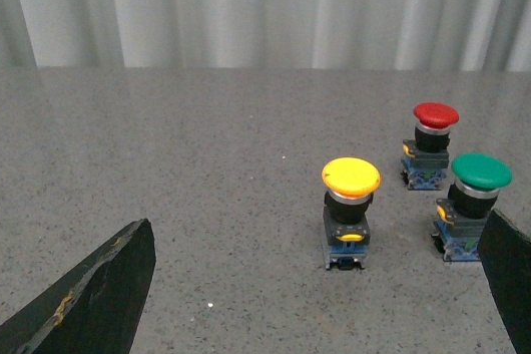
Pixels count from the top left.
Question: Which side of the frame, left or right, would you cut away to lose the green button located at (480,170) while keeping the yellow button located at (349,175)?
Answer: right

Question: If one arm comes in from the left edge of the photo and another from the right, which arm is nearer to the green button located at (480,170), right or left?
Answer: right

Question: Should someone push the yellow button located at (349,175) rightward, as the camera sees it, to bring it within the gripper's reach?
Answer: no

